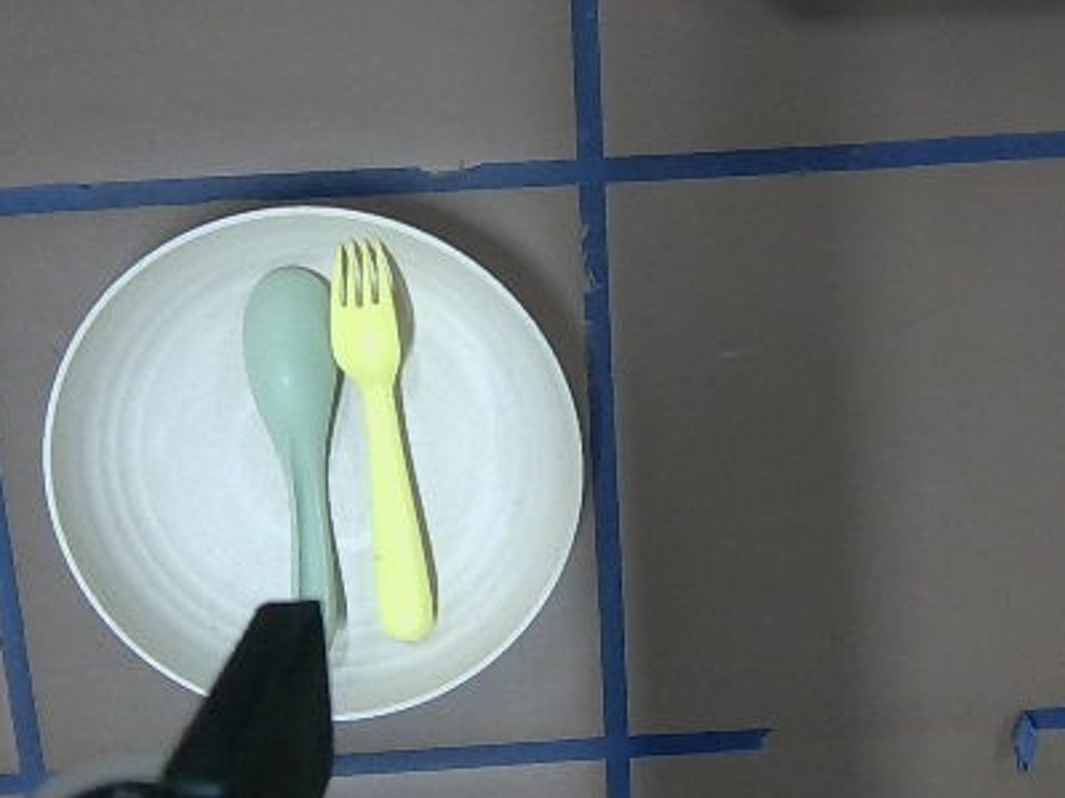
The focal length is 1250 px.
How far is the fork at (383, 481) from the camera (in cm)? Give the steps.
Physical size ≈ 15.4 cm
Opposite edges: (353, 241), (404, 638)
Apparent size = √((404 − 353)² + (638 − 241)²) = 400 px
Distance = focal length × physical size / apparent size = 1250 × 15.4 / 400 = 48.1 cm
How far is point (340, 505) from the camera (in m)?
0.489
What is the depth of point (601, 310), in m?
0.476
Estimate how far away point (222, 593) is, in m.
0.491
